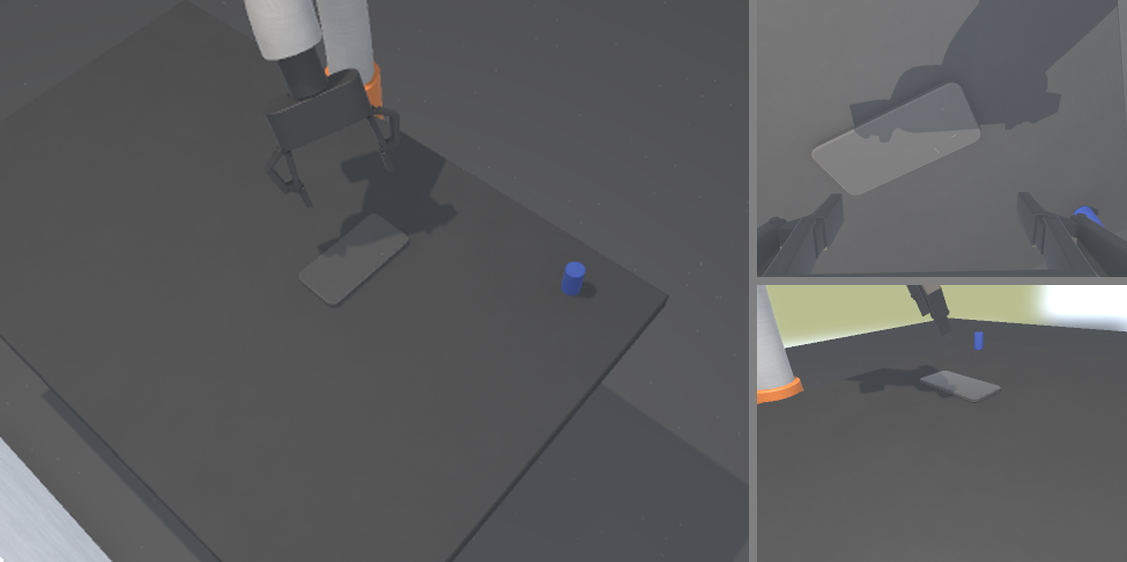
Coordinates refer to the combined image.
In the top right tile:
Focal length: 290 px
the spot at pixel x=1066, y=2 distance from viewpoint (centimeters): 23.3
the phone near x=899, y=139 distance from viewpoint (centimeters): 27.2
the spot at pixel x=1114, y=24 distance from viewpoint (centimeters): 25.2
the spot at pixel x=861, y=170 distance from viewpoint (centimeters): 28.6
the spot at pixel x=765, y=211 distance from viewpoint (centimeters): 30.6
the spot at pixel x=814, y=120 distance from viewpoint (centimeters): 25.3
